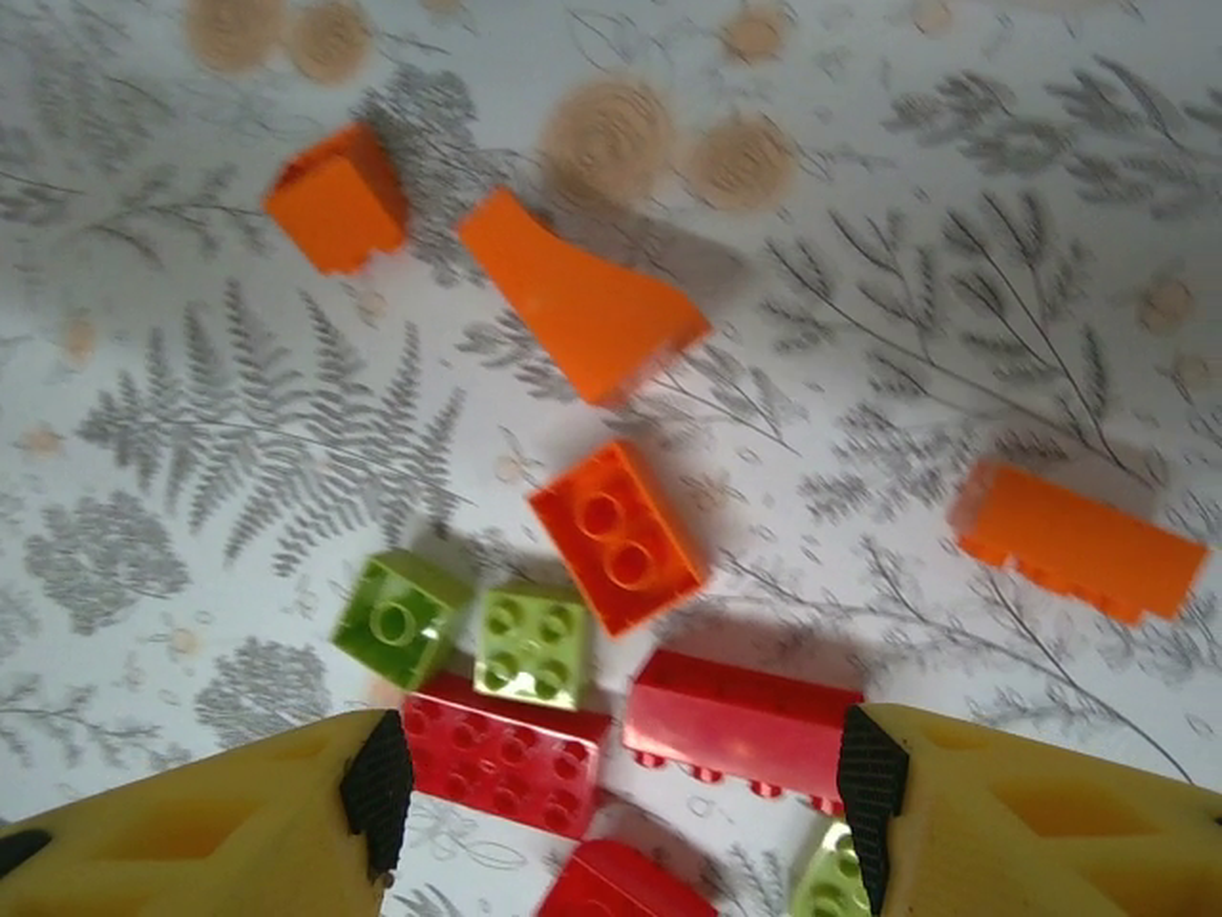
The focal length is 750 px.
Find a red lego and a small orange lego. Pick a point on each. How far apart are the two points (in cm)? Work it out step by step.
Red lego: at (520, 763), depth ≈ 21.7 cm
Small orange lego: at (337, 201), depth ≈ 22.3 cm
Difference across the image ≈ 17.5 cm
Depth difference = 22.3 − 21.7 = 0.6 cm
Straight-line distance = √(difference across the image² + depth difference²) = √(17.5² + 0.6²) = 17.5 cm
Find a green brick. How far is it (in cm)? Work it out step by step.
Location: (401, 619)
Edges: (376, 670), (430, 563)
Apparent size = √((430 − 376)² + (670 − 563)²) = 120 px
Physical size ≈ 3.6 cm
Depth = focal length × physical size ÷ apparent size = 750 × 3.6 ÷ 120 = 22.5 cm
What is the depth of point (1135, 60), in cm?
19.3
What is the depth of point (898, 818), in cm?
7.8
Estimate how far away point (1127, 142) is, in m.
0.19
